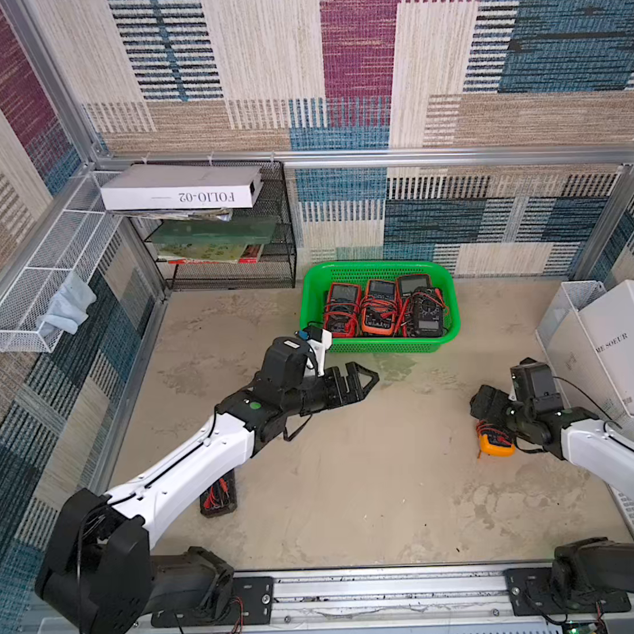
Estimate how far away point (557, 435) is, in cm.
63.7
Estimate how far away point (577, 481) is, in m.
0.88
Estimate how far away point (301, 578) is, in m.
0.79
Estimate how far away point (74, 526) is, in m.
0.42
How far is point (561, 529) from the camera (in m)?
0.83
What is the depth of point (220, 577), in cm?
64.4
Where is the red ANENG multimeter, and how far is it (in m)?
(409, 284), 1.085 m
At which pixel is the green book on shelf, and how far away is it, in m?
(193, 239), 0.955 m
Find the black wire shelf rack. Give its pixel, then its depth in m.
(280, 262), 1.034 m
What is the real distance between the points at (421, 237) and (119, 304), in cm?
78.4
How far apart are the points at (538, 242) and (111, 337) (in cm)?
111.4
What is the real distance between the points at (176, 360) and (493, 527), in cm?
80.1
